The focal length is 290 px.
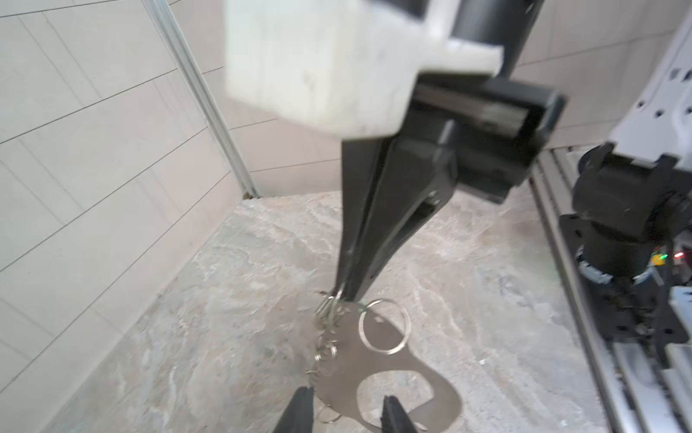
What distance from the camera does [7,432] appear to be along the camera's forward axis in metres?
0.400

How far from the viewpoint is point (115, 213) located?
563 mm

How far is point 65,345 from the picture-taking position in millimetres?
473

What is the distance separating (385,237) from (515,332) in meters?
0.315

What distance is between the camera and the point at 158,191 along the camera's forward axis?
0.643m

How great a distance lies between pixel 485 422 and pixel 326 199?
0.523m

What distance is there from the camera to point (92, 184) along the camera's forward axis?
0.533m

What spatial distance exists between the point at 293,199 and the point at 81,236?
1.376 ft

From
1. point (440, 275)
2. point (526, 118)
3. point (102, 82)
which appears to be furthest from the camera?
point (102, 82)

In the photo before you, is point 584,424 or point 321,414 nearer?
point 584,424

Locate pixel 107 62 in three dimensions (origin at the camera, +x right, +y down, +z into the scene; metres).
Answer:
(-0.460, -0.277, 0.575)

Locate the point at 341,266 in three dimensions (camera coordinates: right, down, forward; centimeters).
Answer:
(-0.3, 2.3, 13.7)

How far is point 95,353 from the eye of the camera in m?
0.509

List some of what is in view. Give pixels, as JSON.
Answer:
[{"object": "plate", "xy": [344, 362]}]

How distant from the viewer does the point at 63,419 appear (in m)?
0.423

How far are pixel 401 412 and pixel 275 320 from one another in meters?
0.417

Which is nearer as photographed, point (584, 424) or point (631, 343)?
point (584, 424)

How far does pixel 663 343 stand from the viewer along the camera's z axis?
11.05 inches
